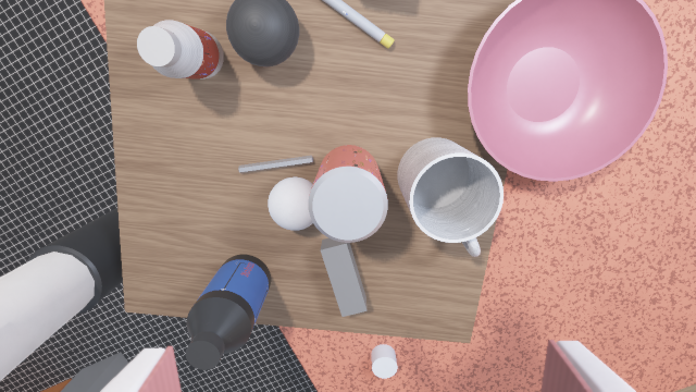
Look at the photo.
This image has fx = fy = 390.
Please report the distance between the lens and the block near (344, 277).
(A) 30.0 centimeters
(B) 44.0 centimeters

B

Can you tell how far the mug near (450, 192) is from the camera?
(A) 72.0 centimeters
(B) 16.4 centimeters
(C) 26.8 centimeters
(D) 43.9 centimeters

D

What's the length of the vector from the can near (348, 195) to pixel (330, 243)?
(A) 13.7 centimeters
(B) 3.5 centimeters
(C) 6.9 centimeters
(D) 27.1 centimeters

A

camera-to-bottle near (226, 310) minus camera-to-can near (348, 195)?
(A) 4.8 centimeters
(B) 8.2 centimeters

A

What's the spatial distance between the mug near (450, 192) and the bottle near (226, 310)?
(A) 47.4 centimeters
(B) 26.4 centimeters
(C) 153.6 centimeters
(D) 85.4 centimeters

B

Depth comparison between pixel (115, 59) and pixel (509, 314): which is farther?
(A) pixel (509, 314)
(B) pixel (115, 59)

A

